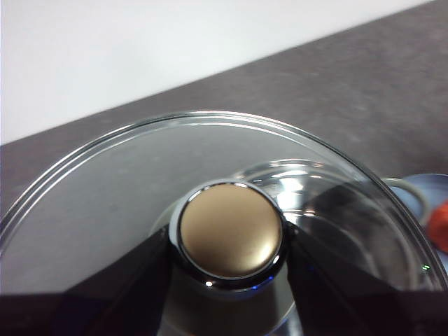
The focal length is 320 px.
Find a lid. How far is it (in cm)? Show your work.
Location: (114, 190)
Edge pixels: (15, 204), (397, 200)
Apparent size = sqrt((397 - 15)^2 + (204 - 200)^2) = 382 px
Real size: about 20.3 cm
Distance = focal length * real size / apparent size = 320 * 20.3 / 382 = 17.0 cm
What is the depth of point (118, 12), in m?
0.611
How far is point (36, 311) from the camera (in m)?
0.054
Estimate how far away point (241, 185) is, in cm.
11.7
